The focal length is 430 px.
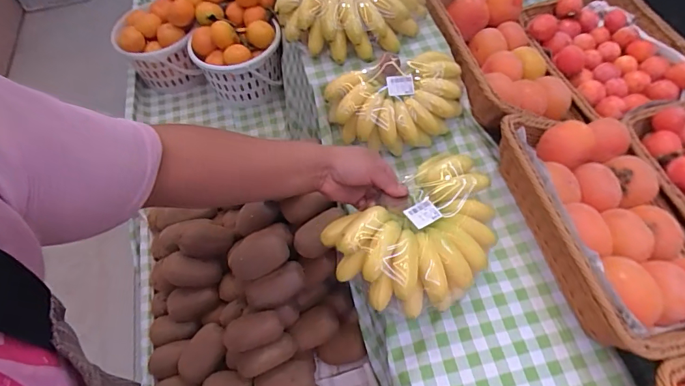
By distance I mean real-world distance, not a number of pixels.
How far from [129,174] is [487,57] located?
0.573 m

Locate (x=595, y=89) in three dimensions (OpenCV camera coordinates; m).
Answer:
(0.410, -0.168, 0.686)

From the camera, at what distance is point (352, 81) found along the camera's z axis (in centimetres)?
59.1

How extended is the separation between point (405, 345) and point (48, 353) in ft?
1.208

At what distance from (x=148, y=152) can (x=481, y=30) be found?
1.925 ft

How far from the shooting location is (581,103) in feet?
2.177

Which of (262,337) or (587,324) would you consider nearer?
(587,324)

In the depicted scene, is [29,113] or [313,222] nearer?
[29,113]

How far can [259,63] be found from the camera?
70.4 cm

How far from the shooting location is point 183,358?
63.2 cm

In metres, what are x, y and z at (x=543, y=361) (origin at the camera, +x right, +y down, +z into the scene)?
(0.229, 0.191, 0.483)

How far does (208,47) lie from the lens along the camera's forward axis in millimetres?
721

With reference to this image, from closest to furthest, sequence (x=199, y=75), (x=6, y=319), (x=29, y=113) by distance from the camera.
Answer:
(x=6, y=319), (x=29, y=113), (x=199, y=75)

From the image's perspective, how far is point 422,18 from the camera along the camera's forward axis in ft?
2.096

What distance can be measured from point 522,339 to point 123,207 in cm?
44.5

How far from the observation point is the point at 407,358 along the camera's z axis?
0.502 m

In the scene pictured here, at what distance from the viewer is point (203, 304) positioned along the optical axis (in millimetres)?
660

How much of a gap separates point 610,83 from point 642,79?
0.151 feet

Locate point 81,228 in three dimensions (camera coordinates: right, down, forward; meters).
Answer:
(-0.219, 0.030, 0.361)

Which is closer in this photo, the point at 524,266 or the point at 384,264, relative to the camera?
the point at 384,264

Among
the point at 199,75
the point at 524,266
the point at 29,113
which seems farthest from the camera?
the point at 199,75

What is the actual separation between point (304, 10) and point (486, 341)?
0.493m

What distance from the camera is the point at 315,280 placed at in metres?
0.611
